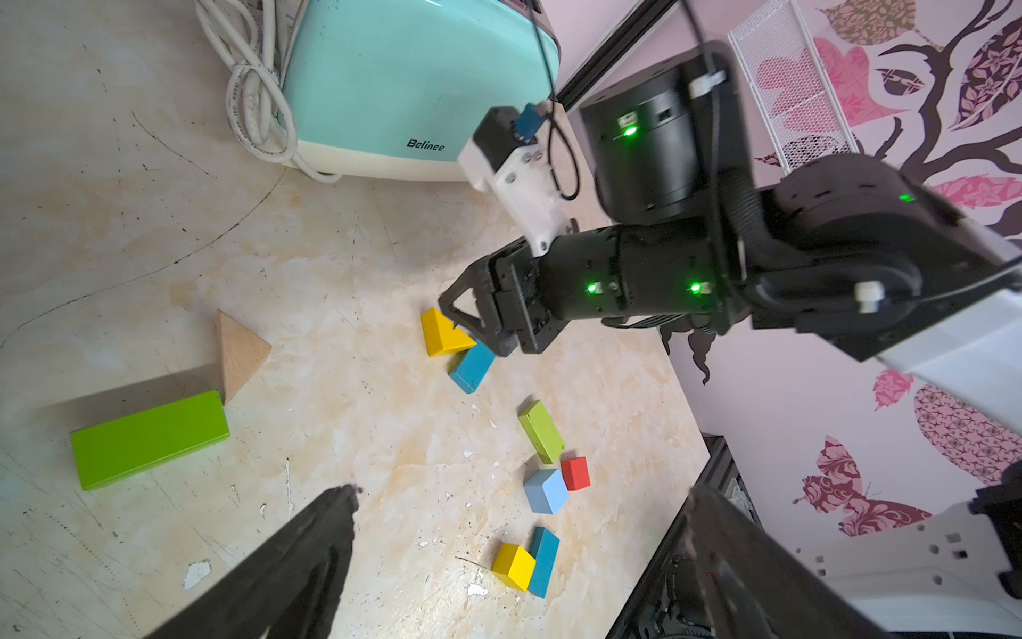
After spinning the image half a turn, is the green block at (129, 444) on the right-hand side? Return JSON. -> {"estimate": "yes"}
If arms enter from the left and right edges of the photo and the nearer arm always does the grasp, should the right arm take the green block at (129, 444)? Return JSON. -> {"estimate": "no"}
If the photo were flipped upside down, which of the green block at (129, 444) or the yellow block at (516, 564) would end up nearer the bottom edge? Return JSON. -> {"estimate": "the green block"}
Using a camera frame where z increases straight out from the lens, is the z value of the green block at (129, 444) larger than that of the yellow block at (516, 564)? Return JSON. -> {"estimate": "no"}
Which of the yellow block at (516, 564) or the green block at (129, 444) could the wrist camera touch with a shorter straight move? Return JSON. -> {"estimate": "the green block"}
